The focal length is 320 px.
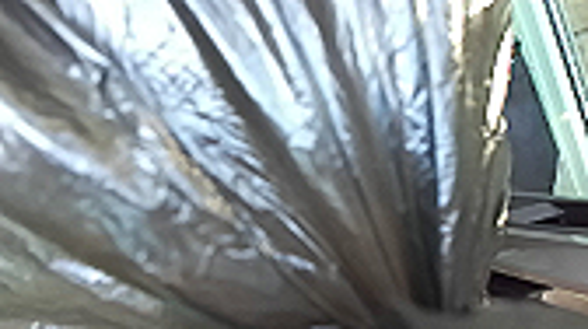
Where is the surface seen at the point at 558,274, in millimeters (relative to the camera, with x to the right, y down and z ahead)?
(163, 68, 196)

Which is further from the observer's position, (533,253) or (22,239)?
(533,253)

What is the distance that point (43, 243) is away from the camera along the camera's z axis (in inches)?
4.15

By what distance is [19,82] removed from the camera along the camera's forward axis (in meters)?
0.094

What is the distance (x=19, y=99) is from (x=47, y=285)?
0.063 m

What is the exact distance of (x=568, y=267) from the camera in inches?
7.87

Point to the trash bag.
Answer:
(264, 176)

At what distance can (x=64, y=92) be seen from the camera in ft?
0.323

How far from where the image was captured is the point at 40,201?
0.102 meters

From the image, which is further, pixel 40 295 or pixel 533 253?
pixel 533 253

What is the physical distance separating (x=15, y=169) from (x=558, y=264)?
0.283 meters

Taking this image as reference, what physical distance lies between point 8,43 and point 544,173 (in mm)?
843

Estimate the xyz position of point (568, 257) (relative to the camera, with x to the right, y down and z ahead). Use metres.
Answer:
(0.179, 0.061, 0.207)

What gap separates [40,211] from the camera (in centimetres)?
10.3

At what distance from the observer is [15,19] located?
0.302ft

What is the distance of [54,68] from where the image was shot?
9.7 centimetres
